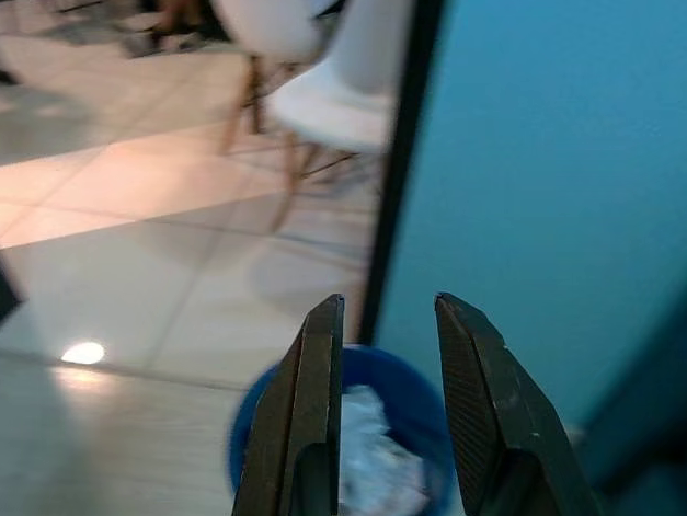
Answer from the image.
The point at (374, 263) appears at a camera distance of 620 millimeters.
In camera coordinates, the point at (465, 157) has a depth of 471 millimeters.
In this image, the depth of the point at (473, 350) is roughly 84 millimeters.
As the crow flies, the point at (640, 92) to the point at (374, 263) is 354 millimeters.
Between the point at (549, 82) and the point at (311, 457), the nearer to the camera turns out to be the point at (311, 457).
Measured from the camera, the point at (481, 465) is 73 millimeters away.
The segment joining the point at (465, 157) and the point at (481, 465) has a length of 435 millimeters.
